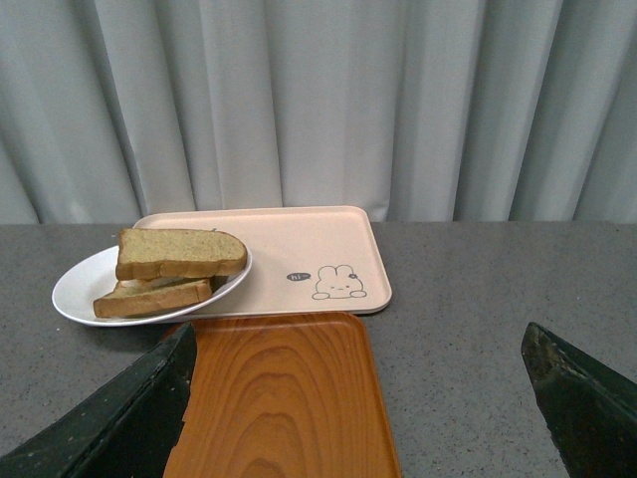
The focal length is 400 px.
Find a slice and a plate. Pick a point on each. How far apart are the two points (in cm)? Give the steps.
Slice: at (151, 253), depth: about 43.6 cm
Plate: at (92, 279), depth: about 49.9 cm
Gap in the image plane: about 10.9 cm
Depth gap = 49.9 - 43.6 = 6.3 cm
Distance = sqrt(gap in the image plane^2 + depth gap^2) = sqrt(10.9^2 + 6.3^2) = 12.6 cm
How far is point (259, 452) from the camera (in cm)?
32.3
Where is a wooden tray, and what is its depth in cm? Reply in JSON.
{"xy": [286, 403], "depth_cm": 36.3}
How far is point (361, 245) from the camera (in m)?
0.597
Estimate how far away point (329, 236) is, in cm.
62.1
